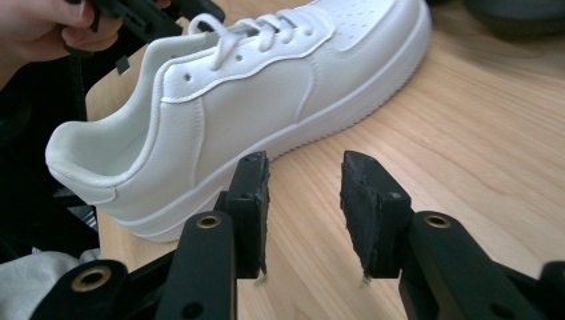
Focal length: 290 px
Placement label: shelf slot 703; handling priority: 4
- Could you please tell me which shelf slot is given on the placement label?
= The shelf slot given is 703.
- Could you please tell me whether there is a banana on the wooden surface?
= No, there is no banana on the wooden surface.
- What distance separates point 543,124 from the camera (centimeters)?
= 16.4
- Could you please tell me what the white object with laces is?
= It is a white sneaker.
- What's the as-the-crow-flies distance from the sneaker at 253,87 to point 285,46 (centimeters)?
= 3.1
- Need depth of the sneaker at 253,87 from the camera. I need it in centimeters.
= 16.9
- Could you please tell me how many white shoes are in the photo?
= There is one white shoe in the photo.
